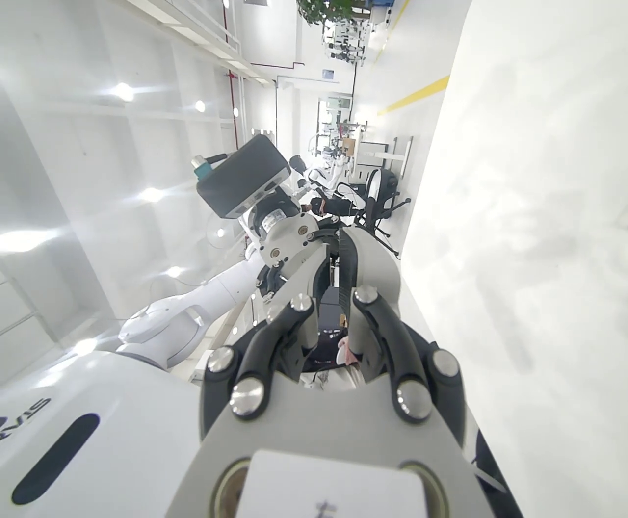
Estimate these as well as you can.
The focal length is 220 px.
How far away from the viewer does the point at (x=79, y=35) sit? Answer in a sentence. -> Seen from the camera, the point at (x=79, y=35) lies at a depth of 117.1 inches.
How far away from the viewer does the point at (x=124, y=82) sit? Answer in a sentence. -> Seen from the camera, the point at (x=124, y=82) lies at a depth of 139.5 inches.
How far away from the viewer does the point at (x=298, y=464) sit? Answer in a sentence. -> Seen from the camera, the point at (x=298, y=464) lies at a depth of 1.9 inches.
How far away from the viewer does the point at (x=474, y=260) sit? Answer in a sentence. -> Seen from the camera, the point at (x=474, y=260) lies at a depth of 12.3 inches.
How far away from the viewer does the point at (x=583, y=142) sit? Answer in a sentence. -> Seen from the camera, the point at (x=583, y=142) lies at a depth of 7.5 inches.
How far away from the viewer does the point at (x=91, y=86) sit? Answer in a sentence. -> Seen from the camera, the point at (x=91, y=86) lies at a depth of 125.0 inches.
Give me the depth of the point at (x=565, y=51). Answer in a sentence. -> Seen from the camera, the point at (x=565, y=51) lies at a depth of 8.5 inches.
